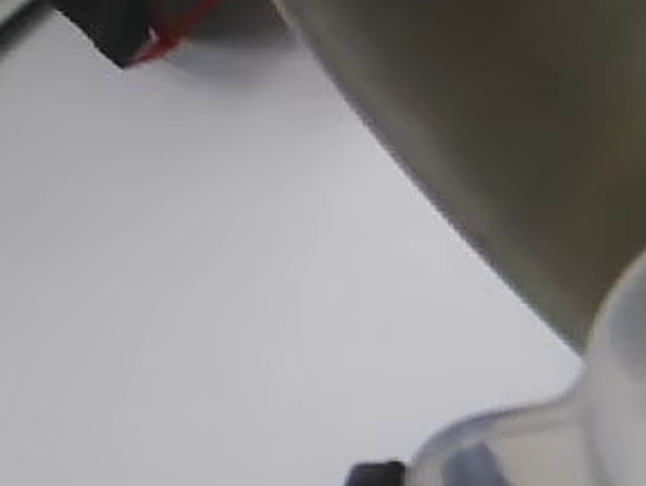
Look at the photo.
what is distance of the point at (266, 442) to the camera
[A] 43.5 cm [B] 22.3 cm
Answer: A
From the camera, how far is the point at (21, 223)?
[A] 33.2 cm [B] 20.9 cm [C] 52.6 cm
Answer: C
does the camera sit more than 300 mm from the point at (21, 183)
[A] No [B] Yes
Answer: B
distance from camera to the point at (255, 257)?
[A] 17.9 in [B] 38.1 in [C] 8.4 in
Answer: A
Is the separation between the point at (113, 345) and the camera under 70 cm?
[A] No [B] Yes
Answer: B
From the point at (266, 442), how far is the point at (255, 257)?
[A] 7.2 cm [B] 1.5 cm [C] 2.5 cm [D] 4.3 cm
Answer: A
